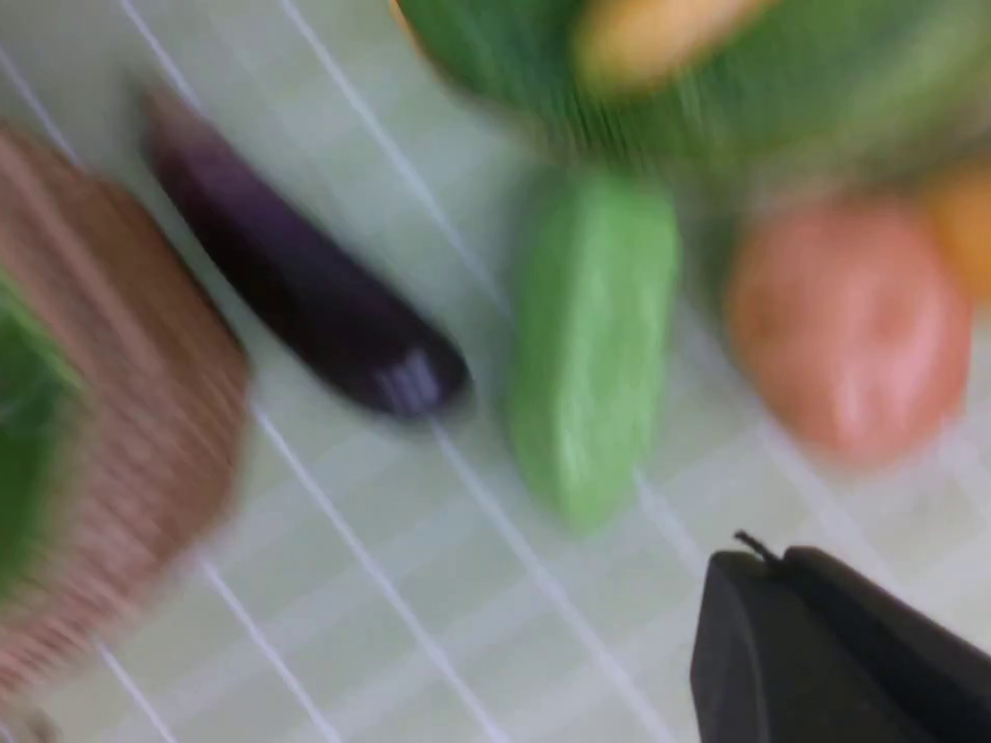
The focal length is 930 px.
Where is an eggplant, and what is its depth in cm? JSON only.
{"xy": [341, 318], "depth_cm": 29.9}
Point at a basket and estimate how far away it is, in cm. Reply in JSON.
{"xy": [6, 653], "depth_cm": 20.1}
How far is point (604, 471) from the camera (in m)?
0.294
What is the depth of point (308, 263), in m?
0.304
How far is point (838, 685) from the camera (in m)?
0.088
